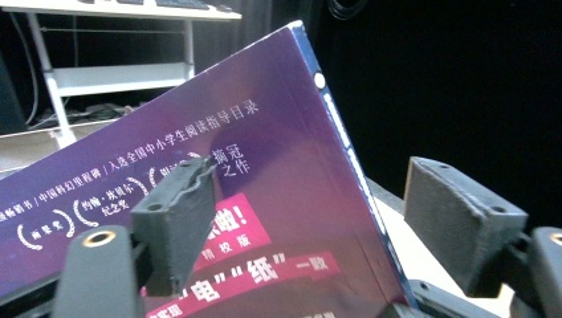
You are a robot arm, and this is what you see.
Looking at this photo, would you say point (76,134) is nearer to the camera than point (312,36)? Answer yes or no.
yes
Could you estimate how far point (210,52) is from the camera? Don't use digits.
two hundred seventeen centimetres
What is the Euclidean distance between point (204,53) and point (31,96)? Don't use digits.
one hundred eight centimetres
From the camera's point of view, which is nearer: point (31,96) or point (204,53)?
point (31,96)
Is point (367,85) less than 60 centimetres away from where the picture was taken? Answer yes or no.
no
How far does the camera sit from point (342,73)? Don't use digits.
one hundred forty-seven centimetres
